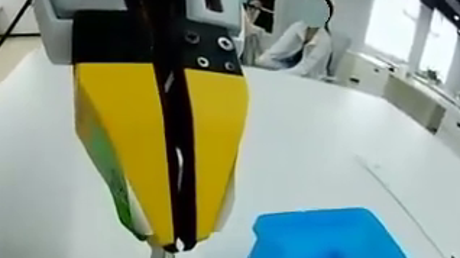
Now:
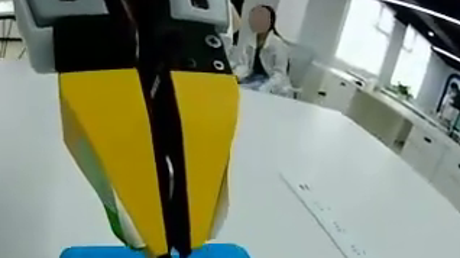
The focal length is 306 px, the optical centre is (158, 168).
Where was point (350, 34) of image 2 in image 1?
[378, 19]
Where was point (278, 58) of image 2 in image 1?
[310, 46]
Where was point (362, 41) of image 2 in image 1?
[390, 26]
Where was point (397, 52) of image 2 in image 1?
[424, 37]
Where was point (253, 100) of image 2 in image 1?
[312, 88]
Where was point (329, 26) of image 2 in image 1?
[358, 12]
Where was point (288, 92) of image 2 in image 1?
[323, 79]
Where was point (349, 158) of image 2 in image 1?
[402, 143]
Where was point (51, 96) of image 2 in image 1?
hidden
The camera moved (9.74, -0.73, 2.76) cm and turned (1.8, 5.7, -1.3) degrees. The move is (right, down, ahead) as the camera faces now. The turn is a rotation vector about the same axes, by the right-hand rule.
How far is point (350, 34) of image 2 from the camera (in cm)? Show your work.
Match in image 1: (378, 19)
Lens distortion: too large to triangulate
Estimated depth: about 395.2 cm
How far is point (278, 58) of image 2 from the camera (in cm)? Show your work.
Match in image 1: (310, 46)
Lens distortion: too large to triangulate
Estimated depth: about 199.5 cm
